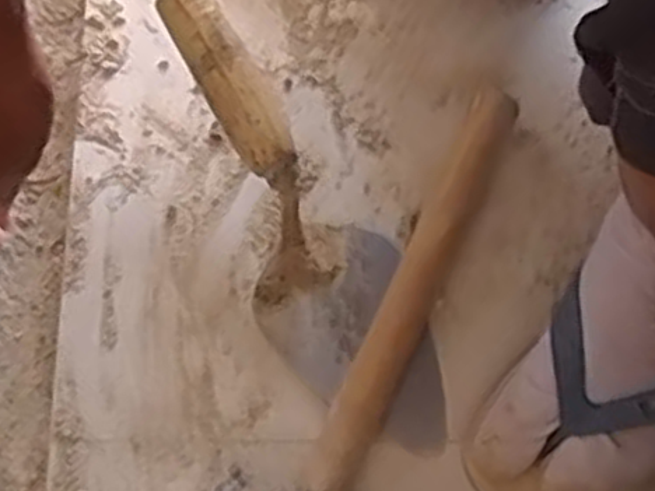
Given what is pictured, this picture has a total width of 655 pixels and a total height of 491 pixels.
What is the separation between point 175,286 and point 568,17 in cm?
31.7

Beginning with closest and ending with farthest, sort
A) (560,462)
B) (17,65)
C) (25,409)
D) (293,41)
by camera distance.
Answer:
(17,65) < (560,462) < (25,409) < (293,41)

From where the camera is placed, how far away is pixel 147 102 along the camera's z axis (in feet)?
2.055

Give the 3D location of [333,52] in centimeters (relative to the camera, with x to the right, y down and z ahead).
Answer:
(0.4, -12.5, 64.7)

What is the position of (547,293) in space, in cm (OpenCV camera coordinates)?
(13.3, 2.9, 59.5)

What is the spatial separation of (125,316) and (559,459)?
25.7 centimetres

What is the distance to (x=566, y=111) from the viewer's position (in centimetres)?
64.1

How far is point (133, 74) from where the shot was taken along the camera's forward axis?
63.4 cm

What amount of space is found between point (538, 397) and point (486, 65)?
0.233m

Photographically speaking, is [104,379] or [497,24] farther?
[497,24]

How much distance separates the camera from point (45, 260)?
24.43 inches

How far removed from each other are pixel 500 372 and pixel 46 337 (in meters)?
0.276

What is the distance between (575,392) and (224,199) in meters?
0.236

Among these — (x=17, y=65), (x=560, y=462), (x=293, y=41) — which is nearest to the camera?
(x=17, y=65)

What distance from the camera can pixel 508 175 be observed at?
62.0 cm

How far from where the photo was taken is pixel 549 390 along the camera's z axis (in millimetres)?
525

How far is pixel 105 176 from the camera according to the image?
60.5 cm

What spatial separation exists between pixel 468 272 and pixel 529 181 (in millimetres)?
75

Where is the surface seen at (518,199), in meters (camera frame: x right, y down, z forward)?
(0.118, -0.028, 0.614)

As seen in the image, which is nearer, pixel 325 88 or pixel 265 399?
pixel 265 399

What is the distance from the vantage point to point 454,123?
63.1 cm

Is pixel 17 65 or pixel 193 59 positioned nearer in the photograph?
pixel 17 65

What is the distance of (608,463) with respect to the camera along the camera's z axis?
0.517 metres
